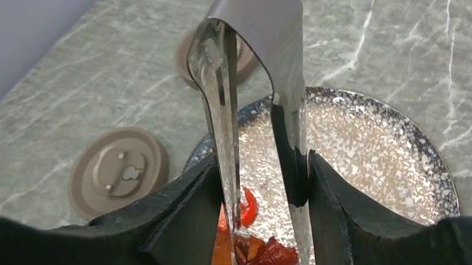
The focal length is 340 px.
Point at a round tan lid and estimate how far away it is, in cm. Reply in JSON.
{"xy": [124, 166], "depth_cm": 38.5}
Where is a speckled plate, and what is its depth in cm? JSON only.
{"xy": [368, 140], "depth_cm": 35.6}
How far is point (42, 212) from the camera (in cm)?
39.7
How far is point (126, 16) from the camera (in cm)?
55.5
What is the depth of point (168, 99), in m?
0.448
